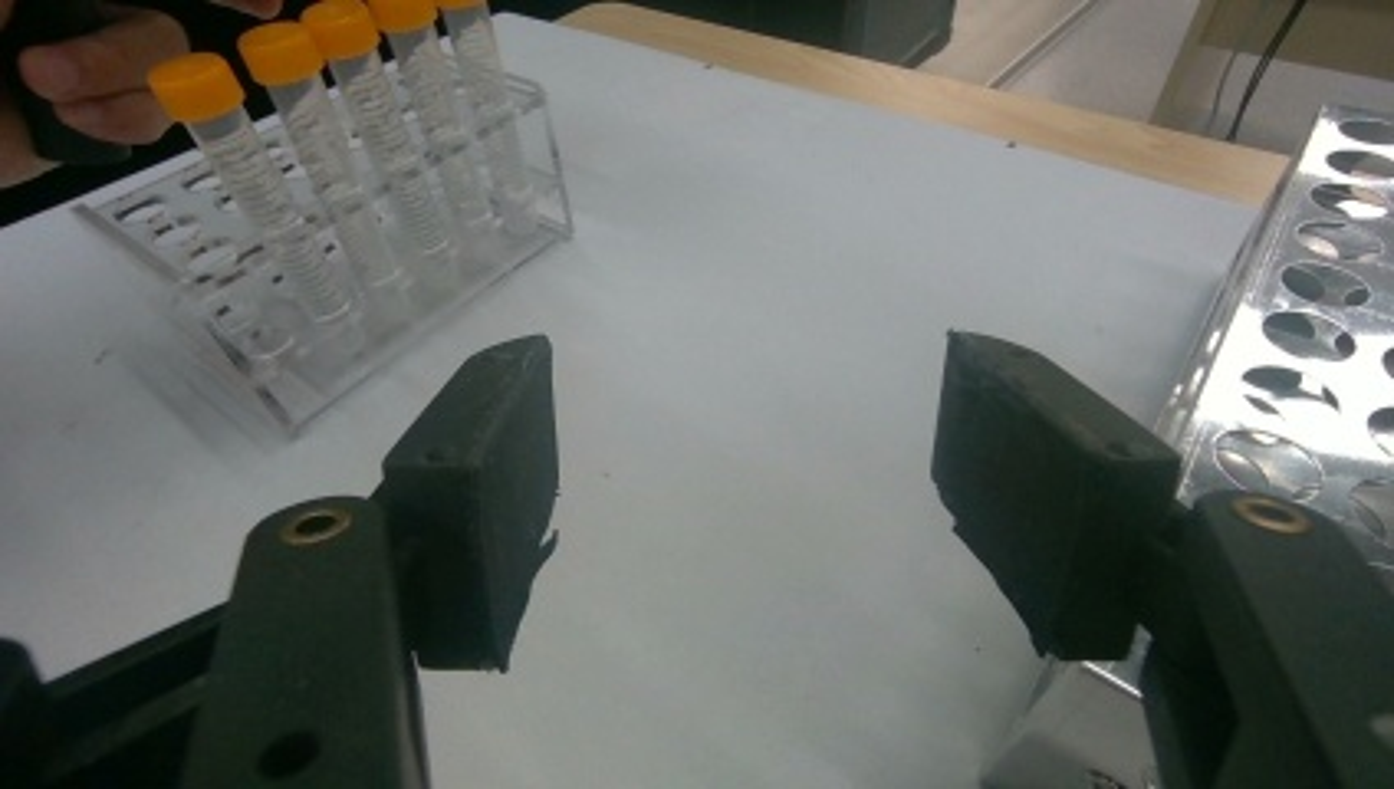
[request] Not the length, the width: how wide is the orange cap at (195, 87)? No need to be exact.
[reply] 20 millimeters
